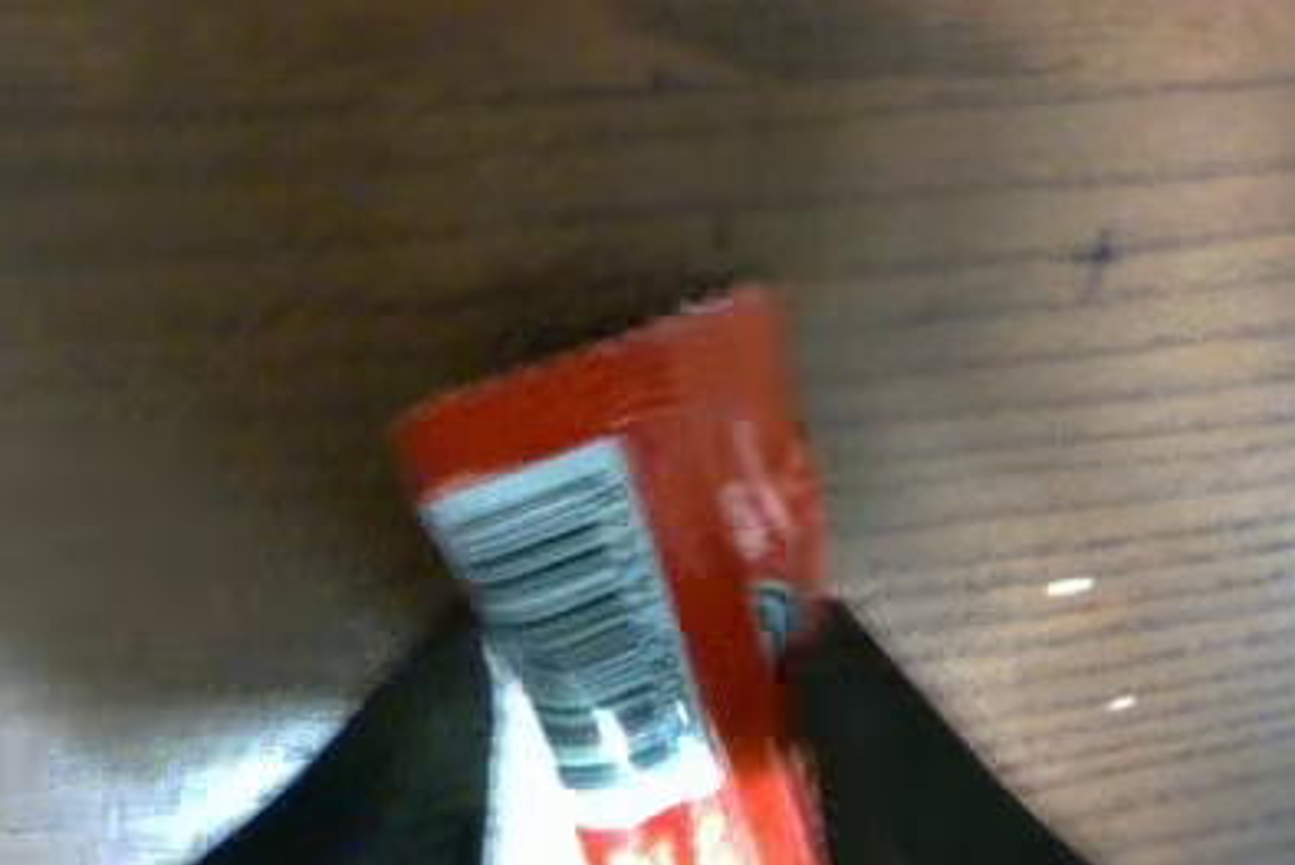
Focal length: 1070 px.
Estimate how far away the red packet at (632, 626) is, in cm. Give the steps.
Actual size ≈ 2.7 cm
Edges: (504, 669), (819, 564)
Apparent size = √((819 - 504)² + (669 - 564)²) = 332 px
Distance = focal length · actual size / apparent size = 1070 · 2.7 / 332 = 8.7 cm
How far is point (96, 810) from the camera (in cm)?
9.2
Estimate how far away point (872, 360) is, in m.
0.10
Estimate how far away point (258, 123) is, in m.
0.08
